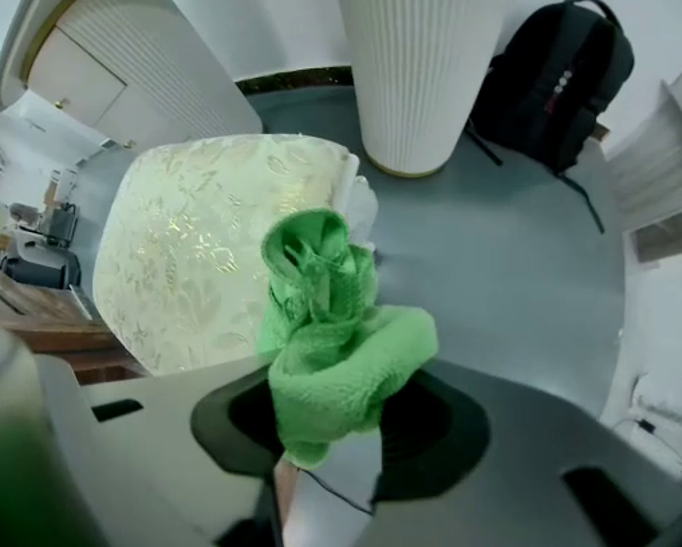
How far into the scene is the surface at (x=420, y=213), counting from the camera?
Roughly 518 mm

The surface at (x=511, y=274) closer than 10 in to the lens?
No

